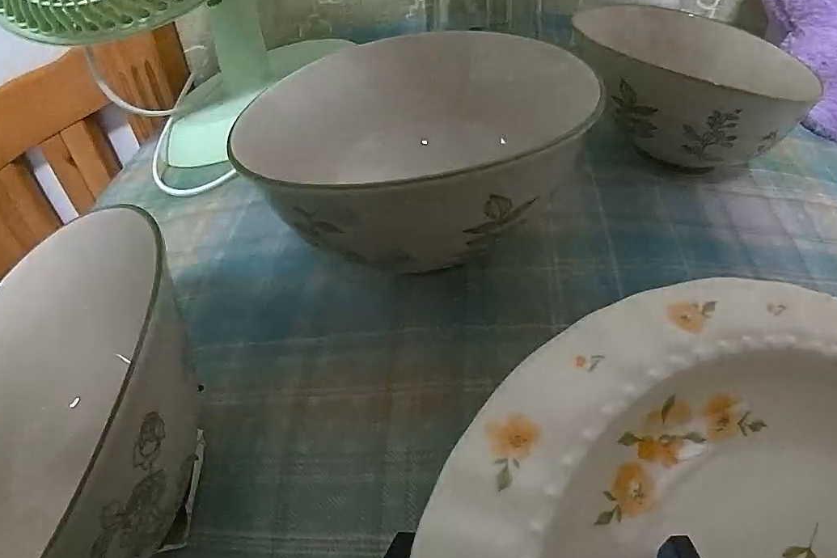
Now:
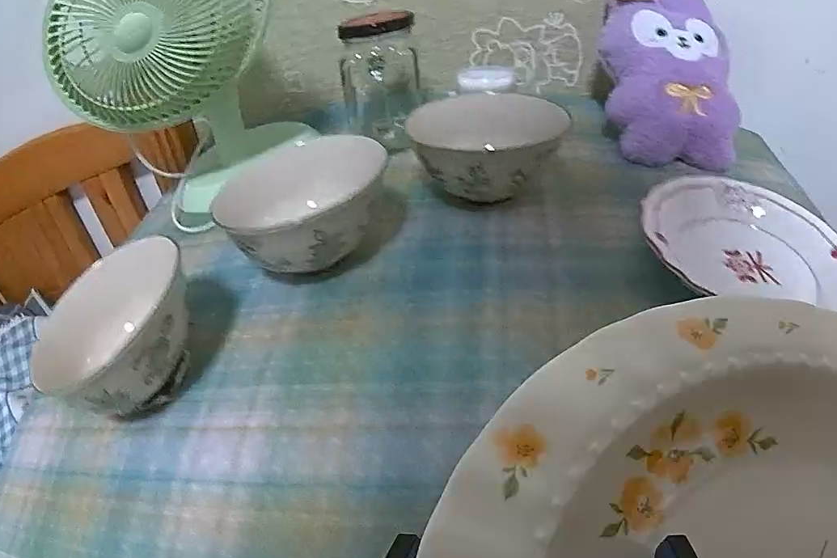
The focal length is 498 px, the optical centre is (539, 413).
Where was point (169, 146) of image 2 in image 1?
[147, 77]
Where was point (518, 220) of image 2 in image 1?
[740, 202]
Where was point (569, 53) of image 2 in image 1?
out of view
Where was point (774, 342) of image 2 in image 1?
moved
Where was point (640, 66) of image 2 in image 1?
[830, 17]
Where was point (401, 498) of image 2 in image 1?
out of view
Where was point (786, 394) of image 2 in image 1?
moved
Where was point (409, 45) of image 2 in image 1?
out of view
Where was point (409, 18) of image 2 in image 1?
out of view
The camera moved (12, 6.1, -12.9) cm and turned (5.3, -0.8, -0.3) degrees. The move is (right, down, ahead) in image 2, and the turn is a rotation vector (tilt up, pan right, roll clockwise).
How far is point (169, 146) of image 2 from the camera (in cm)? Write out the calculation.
Match in image 1: (147, 77)
Lens distortion: too large to triangulate
Depth ≈ 43.7 cm
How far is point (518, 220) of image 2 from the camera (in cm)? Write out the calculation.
Match in image 1: (740, 202)
Lens distortion: too large to triangulate
Depth ≈ 35.5 cm
